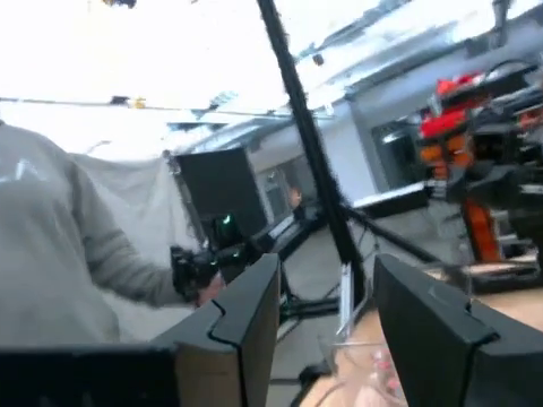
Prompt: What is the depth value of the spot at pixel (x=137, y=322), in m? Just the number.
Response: 2.26

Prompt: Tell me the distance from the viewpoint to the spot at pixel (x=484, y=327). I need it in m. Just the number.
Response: 0.06

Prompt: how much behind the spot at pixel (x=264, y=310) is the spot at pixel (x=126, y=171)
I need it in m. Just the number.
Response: 2.42

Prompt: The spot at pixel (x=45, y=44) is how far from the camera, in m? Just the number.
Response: 2.70

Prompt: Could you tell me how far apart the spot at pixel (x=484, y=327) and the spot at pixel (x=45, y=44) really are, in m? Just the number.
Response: 3.32

